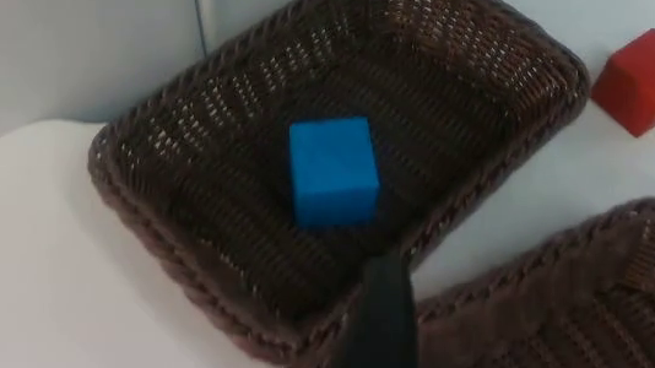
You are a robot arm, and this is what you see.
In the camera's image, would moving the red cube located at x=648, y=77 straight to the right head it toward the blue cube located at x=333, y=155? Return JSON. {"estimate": "no"}
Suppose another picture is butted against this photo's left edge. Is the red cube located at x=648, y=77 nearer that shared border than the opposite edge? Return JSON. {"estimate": "no"}
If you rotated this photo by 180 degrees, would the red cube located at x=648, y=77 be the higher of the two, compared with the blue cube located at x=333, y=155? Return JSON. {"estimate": "no"}
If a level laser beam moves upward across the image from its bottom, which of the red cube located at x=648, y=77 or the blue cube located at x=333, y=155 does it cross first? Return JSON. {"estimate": "the blue cube"}
